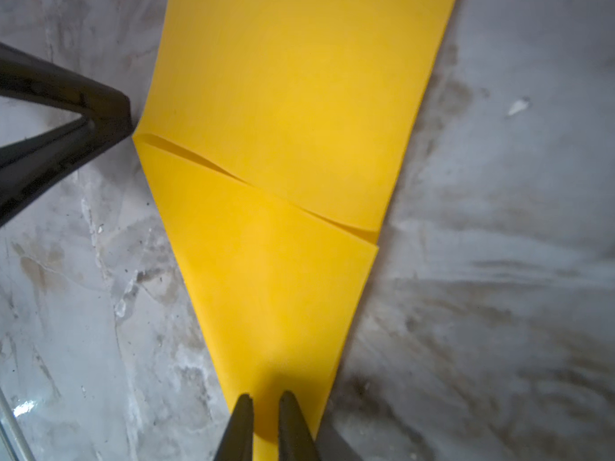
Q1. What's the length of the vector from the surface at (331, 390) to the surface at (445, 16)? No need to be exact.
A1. 10 cm.

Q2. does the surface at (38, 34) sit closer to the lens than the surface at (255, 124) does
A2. Nope.

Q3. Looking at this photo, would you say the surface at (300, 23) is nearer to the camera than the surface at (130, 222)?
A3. Yep.

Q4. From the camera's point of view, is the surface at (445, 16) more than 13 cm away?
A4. Nope.

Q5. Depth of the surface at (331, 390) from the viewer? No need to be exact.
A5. 9 cm.

